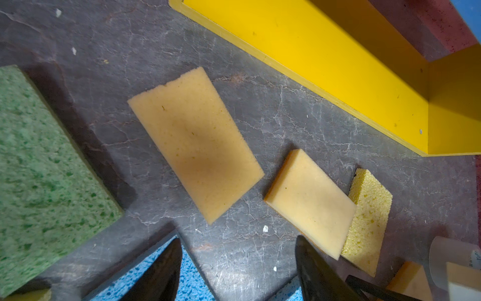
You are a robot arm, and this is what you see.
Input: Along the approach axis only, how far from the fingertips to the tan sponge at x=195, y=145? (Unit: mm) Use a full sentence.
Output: For the fingertips to be even with the tan sponge at x=195, y=145, the arm must advance 75 millimeters.
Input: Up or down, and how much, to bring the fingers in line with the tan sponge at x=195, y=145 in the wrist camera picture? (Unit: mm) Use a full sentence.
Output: In the tool frame, the up-or-down offset from the tool line to the tan sponge at x=195, y=145 is 23 millimeters up.
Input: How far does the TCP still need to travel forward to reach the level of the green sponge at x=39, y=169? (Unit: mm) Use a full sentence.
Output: Projected onto the approach axis, the distance from the fingertips to the green sponge at x=39, y=169 comes to 35 millimeters.
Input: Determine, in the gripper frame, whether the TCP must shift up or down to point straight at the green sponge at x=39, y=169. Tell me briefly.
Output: Move the gripper up.
